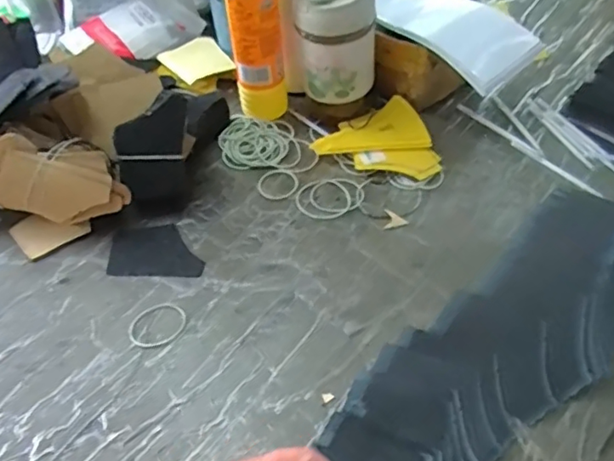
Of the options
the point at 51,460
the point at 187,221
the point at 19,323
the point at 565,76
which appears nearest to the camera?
the point at 51,460

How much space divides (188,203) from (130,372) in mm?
187

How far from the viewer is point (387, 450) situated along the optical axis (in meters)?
0.41

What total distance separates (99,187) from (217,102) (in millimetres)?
171

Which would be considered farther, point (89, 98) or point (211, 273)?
point (89, 98)

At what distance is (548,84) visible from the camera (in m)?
0.67

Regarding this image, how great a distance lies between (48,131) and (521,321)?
0.48 m

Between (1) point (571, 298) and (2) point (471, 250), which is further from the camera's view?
(2) point (471, 250)

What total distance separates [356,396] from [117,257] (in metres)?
0.27

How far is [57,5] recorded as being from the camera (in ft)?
2.62

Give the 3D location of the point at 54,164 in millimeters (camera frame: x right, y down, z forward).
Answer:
(-230, -60, 517)

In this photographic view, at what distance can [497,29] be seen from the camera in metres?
0.58

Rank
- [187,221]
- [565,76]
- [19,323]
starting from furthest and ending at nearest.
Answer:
[565,76]
[187,221]
[19,323]

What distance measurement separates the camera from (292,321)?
48.8cm

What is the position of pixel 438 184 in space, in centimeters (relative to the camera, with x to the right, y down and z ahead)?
(13.4, -4.7, 58.3)

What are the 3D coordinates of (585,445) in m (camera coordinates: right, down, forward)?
(0.199, 0.153, 0.407)

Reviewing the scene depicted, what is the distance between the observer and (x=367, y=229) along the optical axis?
0.55 meters

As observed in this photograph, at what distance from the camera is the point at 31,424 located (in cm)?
43.9

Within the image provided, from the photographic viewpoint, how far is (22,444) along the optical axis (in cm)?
42.8

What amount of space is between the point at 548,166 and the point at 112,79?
0.47 m

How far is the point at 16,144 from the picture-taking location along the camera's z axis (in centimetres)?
50.9

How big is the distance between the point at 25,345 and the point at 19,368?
21mm

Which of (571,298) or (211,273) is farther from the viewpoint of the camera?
(211,273)
